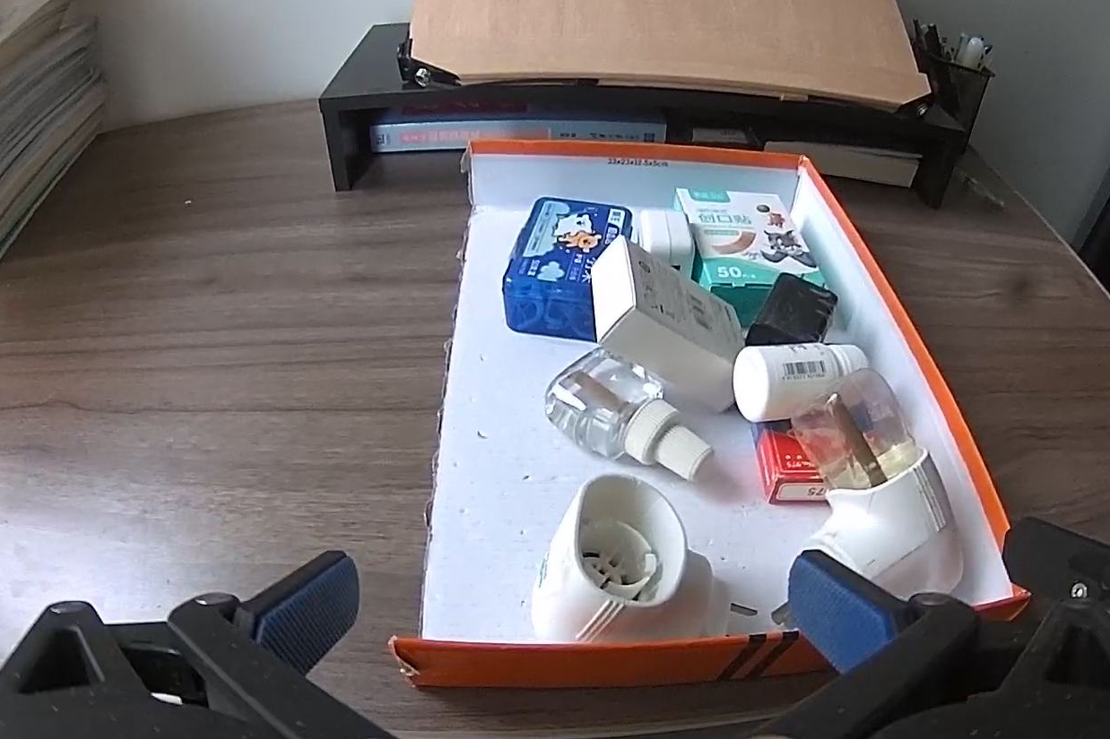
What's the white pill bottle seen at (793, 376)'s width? 2.9cm or so.
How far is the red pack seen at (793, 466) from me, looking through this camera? Roughly 26.7cm.
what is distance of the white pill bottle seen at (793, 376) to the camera Approximately 26.2cm.
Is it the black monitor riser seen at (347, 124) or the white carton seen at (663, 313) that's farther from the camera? The more distant is the black monitor riser.
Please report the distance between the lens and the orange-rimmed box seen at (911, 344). Roughly 28.9cm from the viewpoint.
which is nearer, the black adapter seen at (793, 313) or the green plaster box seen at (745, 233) The black adapter, I think.
